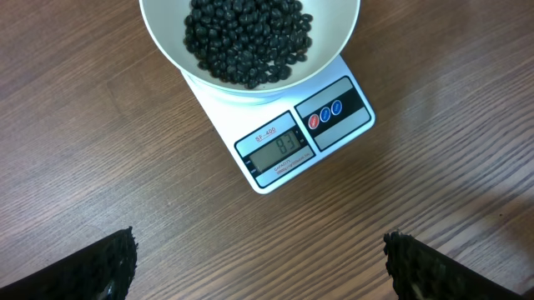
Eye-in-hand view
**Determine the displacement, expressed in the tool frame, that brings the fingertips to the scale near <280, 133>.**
right by 1.4 centimeters, down by 3.5 centimeters, forward by 18.7 centimeters

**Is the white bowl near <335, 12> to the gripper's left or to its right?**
right

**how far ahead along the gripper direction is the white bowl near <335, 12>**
around 19.7 centimeters

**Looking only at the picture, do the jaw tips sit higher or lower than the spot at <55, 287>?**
higher

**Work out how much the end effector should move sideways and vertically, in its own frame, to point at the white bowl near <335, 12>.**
right by 6.0 centimeters, up by 7.7 centimeters

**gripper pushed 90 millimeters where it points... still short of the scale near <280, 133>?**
yep

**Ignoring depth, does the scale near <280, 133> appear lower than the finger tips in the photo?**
nope

